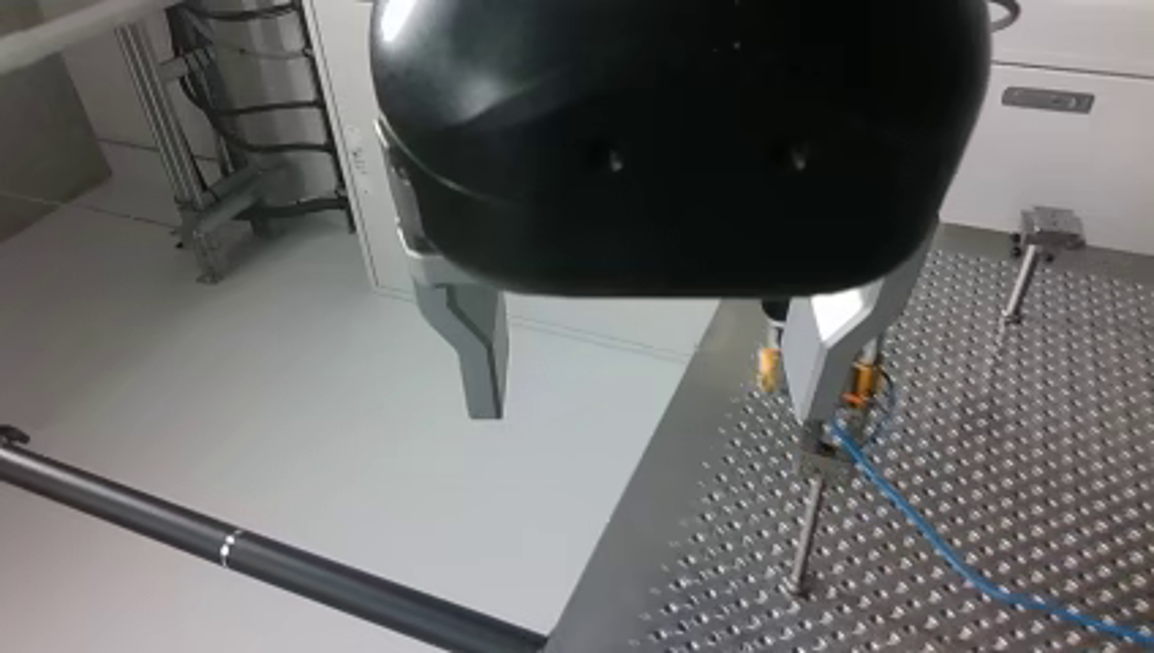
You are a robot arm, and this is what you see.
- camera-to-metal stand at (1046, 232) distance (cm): 66.4
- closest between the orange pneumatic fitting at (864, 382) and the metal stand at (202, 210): orange pneumatic fitting
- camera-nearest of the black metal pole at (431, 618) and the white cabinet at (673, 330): black metal pole
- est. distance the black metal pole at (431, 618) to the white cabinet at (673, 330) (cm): 128.1
